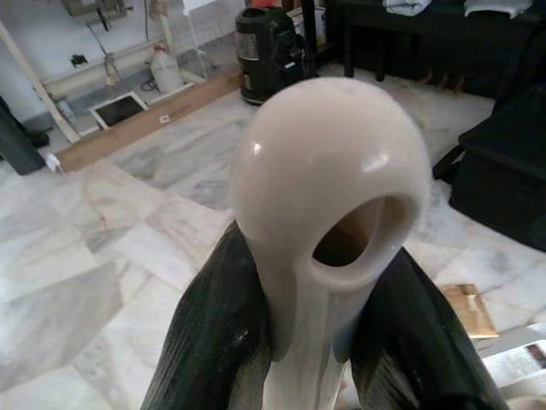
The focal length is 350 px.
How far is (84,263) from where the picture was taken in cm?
114.4

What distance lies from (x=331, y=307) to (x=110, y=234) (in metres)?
1.313

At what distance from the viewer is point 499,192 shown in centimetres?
93.1

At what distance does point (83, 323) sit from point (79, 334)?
0.033 m

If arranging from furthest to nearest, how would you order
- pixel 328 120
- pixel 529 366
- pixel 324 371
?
pixel 529 366, pixel 324 371, pixel 328 120

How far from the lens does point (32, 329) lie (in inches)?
39.13

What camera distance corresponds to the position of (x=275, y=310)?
0.064m

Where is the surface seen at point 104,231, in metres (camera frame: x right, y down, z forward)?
(-0.617, 0.099, 1.242)

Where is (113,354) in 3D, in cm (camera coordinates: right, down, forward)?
(-42.7, 39.4, 90.7)

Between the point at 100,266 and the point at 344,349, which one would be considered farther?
the point at 100,266

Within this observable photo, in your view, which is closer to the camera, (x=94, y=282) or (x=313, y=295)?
(x=313, y=295)

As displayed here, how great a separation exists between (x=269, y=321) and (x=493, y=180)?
3.404 ft

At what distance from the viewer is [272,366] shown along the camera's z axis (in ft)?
0.266

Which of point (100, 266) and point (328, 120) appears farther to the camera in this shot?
point (100, 266)

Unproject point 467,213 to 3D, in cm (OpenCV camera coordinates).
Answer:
(58.0, 2.9, 105.0)

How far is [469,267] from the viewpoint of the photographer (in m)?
0.936

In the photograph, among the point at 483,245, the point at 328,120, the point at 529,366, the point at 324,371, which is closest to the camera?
the point at 328,120

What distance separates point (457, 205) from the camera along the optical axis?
106.9cm

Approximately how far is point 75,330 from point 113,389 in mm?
230

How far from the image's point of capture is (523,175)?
855 millimetres

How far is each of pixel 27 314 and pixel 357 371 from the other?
1257mm

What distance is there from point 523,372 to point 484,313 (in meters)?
0.143

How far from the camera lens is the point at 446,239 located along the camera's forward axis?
3.313 ft
